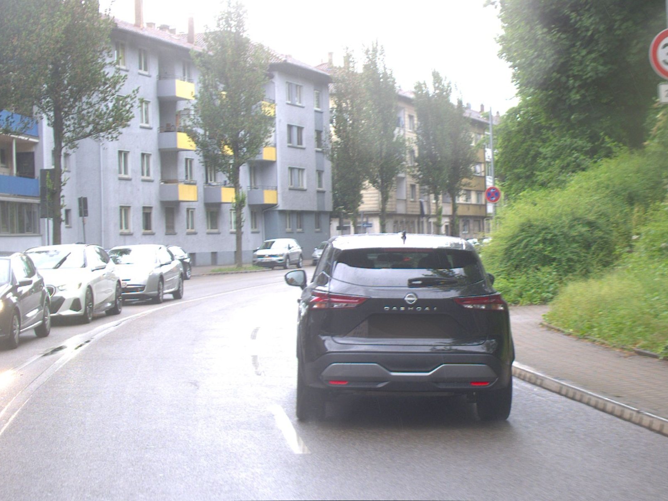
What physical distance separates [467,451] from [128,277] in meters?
19.7

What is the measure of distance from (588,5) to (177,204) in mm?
37364

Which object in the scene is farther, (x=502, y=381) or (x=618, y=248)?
(x=618, y=248)

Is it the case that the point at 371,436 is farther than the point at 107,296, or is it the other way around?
the point at 107,296

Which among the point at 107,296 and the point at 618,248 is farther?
the point at 618,248

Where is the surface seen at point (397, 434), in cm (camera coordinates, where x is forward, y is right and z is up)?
(1121, 50, -143)

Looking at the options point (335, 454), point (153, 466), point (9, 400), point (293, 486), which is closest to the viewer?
point (293, 486)

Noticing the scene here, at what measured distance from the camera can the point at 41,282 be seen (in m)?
21.8

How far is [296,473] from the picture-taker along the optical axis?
970cm

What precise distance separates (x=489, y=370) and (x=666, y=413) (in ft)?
6.45

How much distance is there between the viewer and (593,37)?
139ft

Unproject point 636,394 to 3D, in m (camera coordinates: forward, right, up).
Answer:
(13.45, 2.85, -1.34)

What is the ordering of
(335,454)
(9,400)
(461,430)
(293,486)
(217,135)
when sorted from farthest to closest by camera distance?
(217,135), (9,400), (461,430), (335,454), (293,486)

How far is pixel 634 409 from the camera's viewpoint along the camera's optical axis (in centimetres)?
1245

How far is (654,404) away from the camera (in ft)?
41.9

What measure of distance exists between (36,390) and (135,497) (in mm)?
6685

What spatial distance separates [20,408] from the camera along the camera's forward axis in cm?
1339

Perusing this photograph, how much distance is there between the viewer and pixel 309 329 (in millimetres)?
11136

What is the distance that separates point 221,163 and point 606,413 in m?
57.8

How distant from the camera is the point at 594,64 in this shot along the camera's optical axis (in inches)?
1639

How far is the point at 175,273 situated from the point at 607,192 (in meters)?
10.6

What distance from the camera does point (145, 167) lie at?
235 ft

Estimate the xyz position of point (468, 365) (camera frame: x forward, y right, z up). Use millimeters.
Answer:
(11050, 1038, -886)
